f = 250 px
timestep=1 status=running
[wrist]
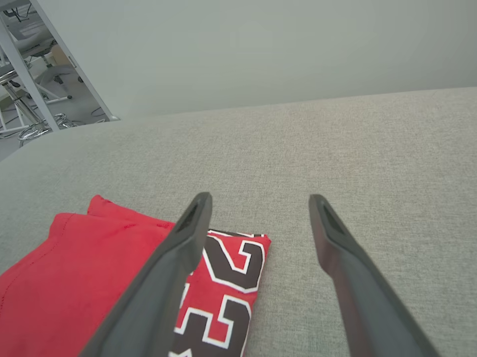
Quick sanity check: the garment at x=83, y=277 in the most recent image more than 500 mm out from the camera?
Nope.
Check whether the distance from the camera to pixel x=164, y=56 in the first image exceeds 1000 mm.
Nope.
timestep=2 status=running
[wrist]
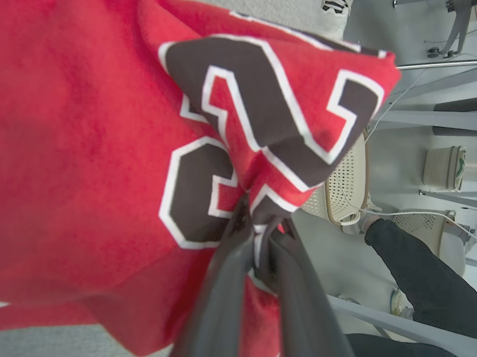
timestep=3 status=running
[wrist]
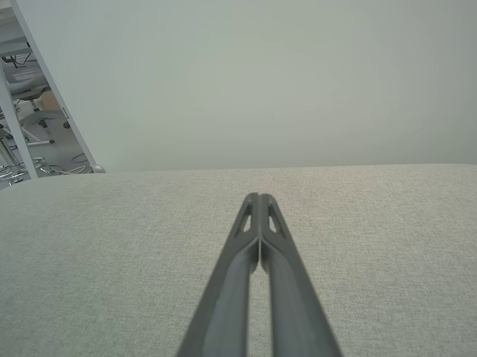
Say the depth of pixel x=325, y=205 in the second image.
727 mm.
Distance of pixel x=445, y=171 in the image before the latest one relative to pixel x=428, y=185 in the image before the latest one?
141 mm.
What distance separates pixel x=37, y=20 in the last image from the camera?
649 mm.
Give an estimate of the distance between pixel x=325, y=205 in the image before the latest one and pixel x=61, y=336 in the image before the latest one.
691 mm.
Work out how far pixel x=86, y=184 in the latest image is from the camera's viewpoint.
505 mm.
